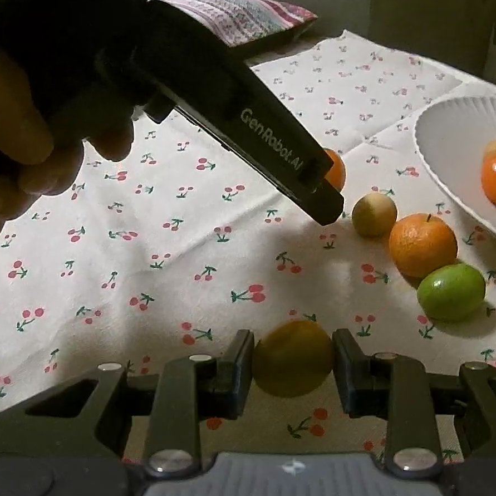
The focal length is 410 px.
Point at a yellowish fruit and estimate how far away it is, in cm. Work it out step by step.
Pixel: (293, 358)
Endpoints: (292, 320), (292, 398)
Size in the image = 398 - 320 = 78 px
Real size ~ 2.7 cm
Depth = focal length * real size / size in the image = 410 * 2.7 / 78 = 14.2 cm
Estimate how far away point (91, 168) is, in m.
0.29
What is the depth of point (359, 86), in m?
0.41
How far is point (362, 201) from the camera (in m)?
0.24
